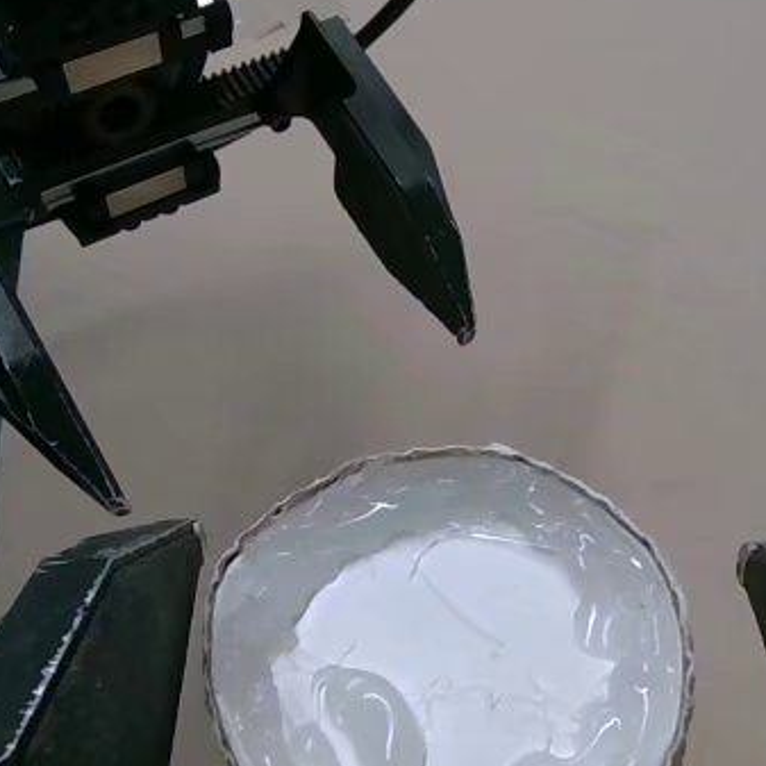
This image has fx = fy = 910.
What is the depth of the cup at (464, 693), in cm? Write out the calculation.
Actual size ≈ 5.9 cm
Edges: (207, 693), (692, 693)
Apparent size = 692 - 207 = 485 px
Depth = focal length × actual size / apparent size = 910 × 5.9 / 485 = 11.1 cm
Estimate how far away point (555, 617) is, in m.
0.113
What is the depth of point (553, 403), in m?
0.315
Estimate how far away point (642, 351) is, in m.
0.328
